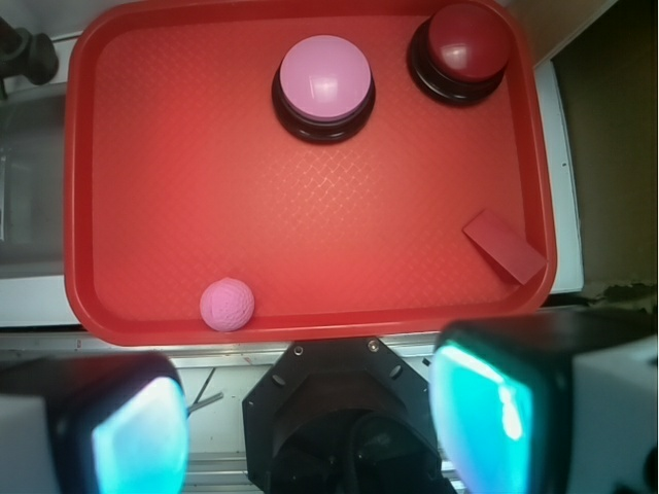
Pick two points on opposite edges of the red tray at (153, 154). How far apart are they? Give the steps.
Actual size ≈ 41.7 cm
Edges: (66, 172), (547, 172)
Size in the image = 547 - 66 = 481 px
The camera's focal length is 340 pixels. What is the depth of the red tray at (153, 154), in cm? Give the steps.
Distance = focal length * actual size / size in the image = 340 * 41.7 / 481 = 29.5 cm
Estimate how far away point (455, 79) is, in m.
0.28
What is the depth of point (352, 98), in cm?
26.4
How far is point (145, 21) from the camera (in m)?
0.30
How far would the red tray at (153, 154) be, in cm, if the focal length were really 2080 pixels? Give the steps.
Distance = focal length * actual size / size in the image = 2080 * 41.7 / 481 = 180.3 cm
